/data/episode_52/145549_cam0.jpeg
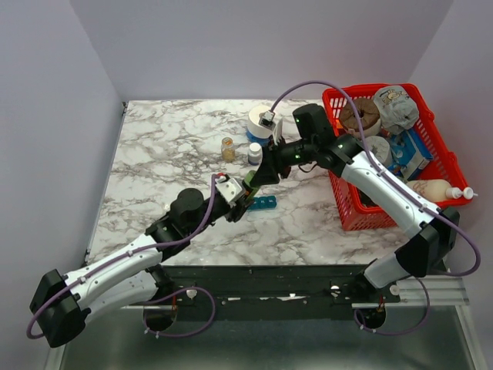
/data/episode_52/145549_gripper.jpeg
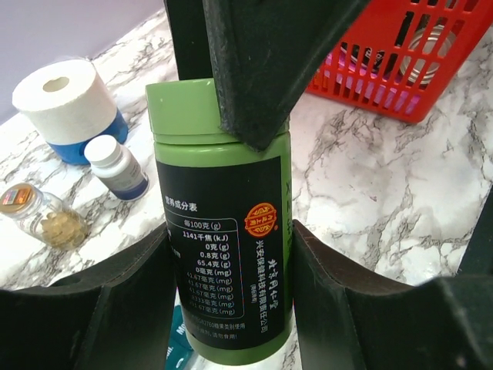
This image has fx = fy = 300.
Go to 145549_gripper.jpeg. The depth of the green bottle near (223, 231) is ten centimetres.
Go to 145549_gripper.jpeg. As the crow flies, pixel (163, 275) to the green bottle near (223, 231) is three centimetres.
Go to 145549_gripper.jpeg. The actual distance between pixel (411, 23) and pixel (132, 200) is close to thirty-nine centimetres.
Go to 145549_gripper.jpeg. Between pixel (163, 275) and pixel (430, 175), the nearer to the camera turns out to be pixel (163, 275).
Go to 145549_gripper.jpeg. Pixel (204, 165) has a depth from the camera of nine centimetres.
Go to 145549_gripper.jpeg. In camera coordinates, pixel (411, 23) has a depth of thirty centimetres.
